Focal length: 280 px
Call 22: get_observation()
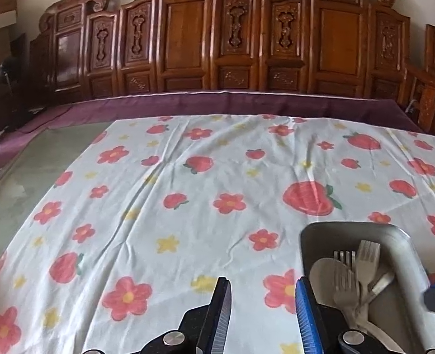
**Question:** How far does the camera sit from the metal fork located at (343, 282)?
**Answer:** 0.229 m

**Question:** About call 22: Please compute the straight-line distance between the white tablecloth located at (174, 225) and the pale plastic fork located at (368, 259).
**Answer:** 0.239 m

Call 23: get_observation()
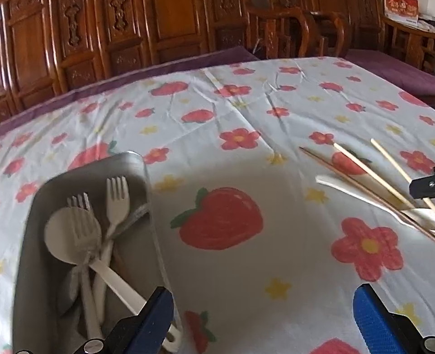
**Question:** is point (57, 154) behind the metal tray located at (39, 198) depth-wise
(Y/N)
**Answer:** Y

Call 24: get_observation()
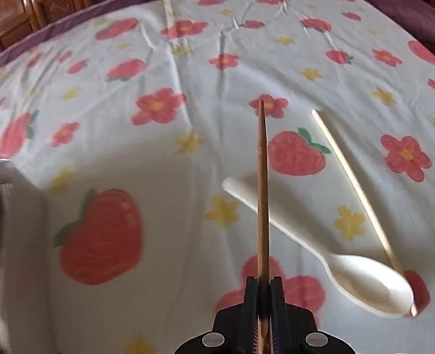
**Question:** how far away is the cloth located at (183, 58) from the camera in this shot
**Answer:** 0.321 m

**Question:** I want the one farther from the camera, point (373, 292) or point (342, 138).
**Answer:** Point (342, 138)

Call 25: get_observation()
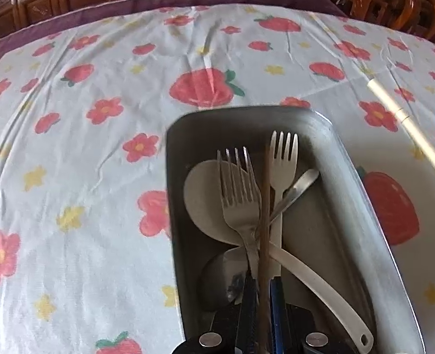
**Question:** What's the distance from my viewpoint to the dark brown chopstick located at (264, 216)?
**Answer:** 0.190 m

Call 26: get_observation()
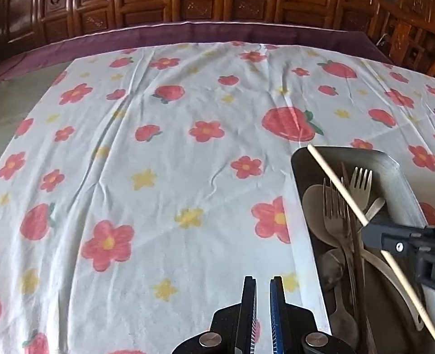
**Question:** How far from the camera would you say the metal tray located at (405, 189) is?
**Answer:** 0.228 m

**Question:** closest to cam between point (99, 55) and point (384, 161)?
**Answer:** Point (384, 161)

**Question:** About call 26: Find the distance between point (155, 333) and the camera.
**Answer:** 0.195 m

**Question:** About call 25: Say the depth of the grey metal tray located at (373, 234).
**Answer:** 0.147 m

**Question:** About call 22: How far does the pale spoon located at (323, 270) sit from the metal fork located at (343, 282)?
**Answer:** 0.024 m

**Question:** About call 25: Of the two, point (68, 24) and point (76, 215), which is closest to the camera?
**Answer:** Point (76, 215)

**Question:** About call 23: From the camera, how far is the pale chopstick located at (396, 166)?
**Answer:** 0.290 m

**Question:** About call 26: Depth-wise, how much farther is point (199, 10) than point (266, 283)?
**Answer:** 0.842 m

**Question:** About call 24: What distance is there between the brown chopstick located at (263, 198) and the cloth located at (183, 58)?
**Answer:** 0.242 m

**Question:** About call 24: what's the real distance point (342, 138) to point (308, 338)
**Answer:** 0.197 m

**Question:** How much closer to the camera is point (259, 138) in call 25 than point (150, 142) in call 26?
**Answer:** 0.127 m

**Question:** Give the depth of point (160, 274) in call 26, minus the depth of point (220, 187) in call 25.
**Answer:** 0.039 m

